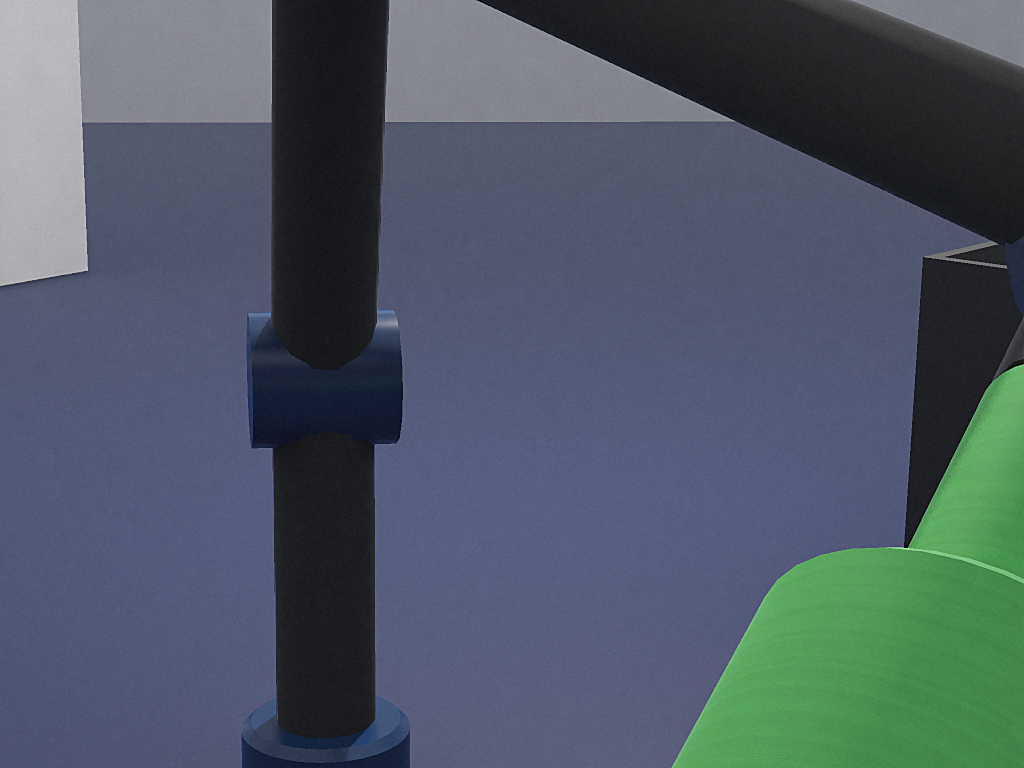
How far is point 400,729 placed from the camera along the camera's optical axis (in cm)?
78.8

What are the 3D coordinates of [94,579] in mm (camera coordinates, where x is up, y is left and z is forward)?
(-110, 235, 1062)

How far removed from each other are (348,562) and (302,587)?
0.069ft

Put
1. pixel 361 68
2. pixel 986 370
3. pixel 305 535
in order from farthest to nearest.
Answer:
pixel 986 370
pixel 305 535
pixel 361 68

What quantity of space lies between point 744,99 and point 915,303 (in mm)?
1431

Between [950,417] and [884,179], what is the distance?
38.4 centimetres

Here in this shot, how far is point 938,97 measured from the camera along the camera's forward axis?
0.46 meters

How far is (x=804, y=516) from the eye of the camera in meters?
1.20

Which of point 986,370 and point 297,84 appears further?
point 986,370

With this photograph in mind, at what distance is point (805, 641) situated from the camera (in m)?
0.32

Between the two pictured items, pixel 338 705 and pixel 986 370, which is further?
pixel 986 370

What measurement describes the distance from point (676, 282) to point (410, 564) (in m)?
0.95

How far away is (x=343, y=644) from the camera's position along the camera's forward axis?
768 mm

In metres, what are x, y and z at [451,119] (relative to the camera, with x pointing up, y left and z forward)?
(0.505, 0.115, 3.602)

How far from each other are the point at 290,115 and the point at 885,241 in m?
1.68

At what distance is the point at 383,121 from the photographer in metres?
0.70

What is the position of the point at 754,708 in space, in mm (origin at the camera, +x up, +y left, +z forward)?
(-55, -41, 317)

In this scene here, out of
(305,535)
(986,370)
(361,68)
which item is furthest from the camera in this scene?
(986,370)

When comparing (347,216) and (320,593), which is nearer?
(347,216)

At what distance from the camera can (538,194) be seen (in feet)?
8.64

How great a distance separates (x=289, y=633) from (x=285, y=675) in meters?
0.02

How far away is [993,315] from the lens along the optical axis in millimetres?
820

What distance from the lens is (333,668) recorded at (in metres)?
0.77
